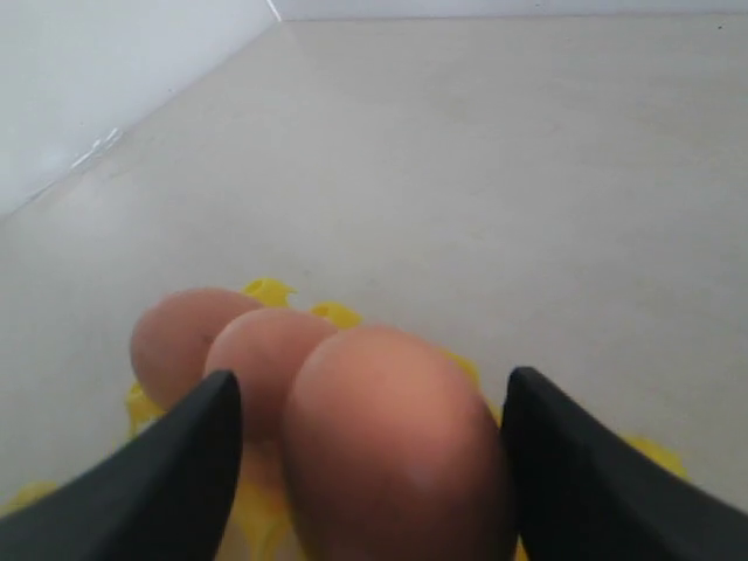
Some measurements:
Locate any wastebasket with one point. Not in view.
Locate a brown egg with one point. 397,443
